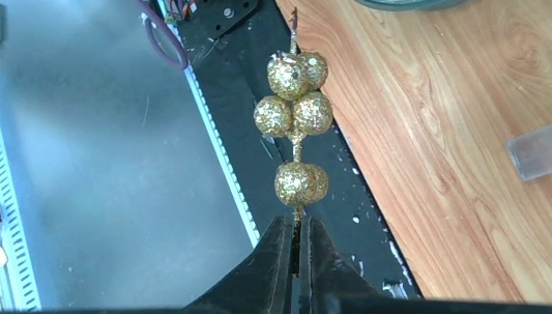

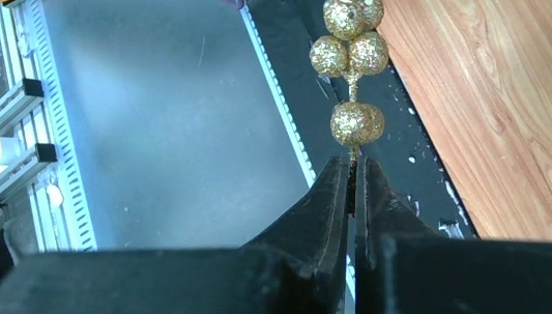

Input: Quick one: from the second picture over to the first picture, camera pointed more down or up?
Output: Up.
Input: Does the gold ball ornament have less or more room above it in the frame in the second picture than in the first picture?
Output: Less.
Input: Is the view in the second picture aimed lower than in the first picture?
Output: Yes.
